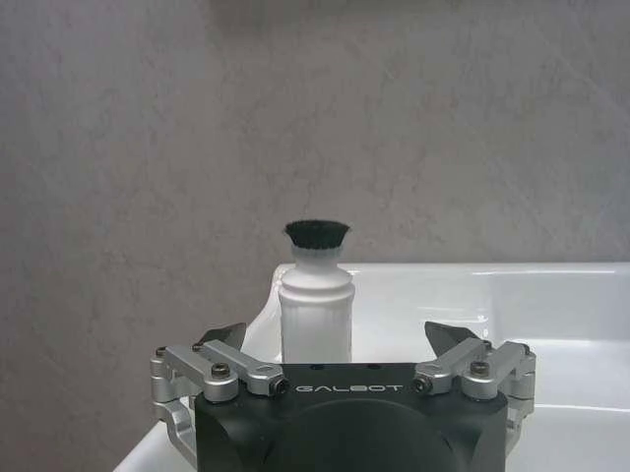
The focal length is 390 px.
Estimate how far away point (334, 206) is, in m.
0.399
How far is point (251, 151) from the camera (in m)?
0.407
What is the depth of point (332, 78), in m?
0.372
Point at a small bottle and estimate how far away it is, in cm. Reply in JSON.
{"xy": [316, 289], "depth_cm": 18.2}
